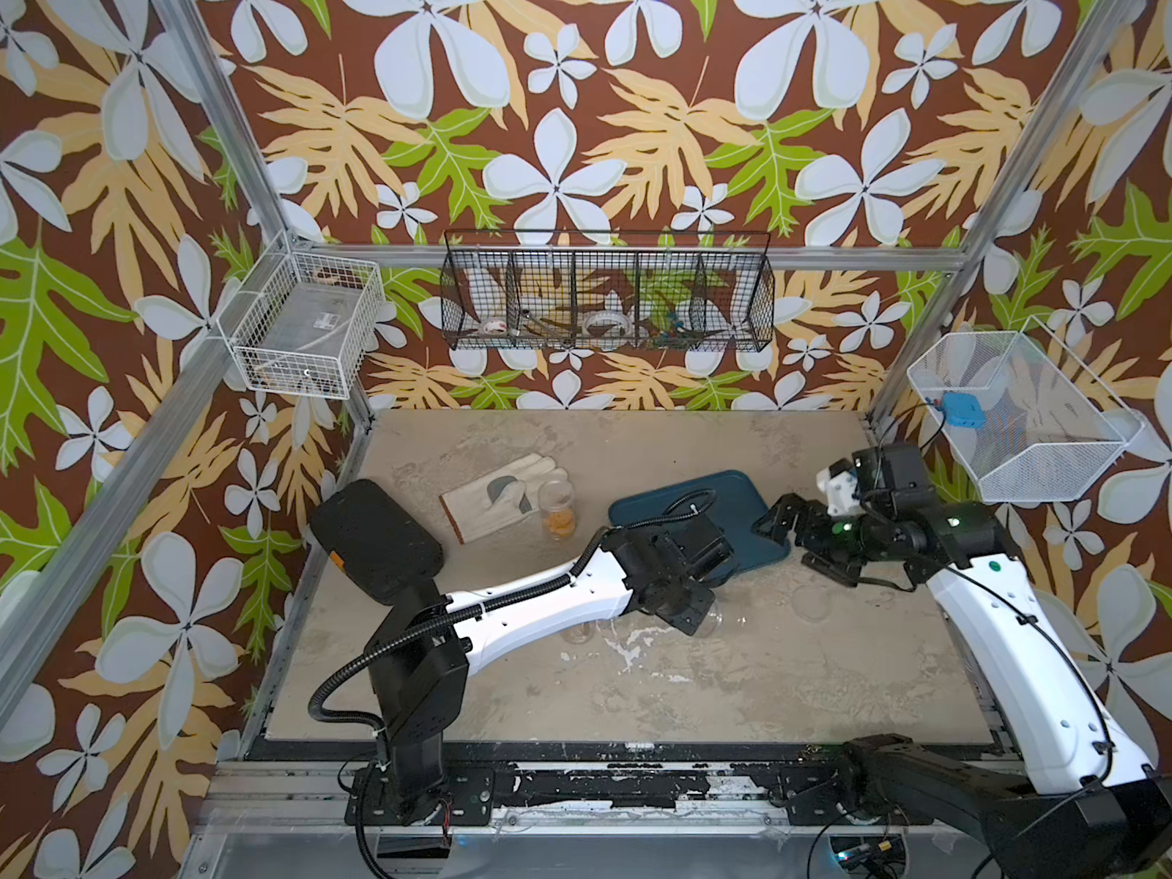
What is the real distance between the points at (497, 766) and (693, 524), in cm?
48.1
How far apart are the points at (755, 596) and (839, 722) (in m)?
0.23
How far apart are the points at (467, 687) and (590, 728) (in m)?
0.45
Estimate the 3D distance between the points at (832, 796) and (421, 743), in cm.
59.7
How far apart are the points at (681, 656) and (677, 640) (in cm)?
2.7
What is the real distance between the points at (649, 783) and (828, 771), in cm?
25.9
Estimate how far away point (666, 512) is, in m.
0.70
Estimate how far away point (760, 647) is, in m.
0.90
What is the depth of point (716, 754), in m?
0.81
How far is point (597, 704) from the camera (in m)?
0.84
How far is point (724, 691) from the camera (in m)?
0.85
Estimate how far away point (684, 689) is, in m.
0.86
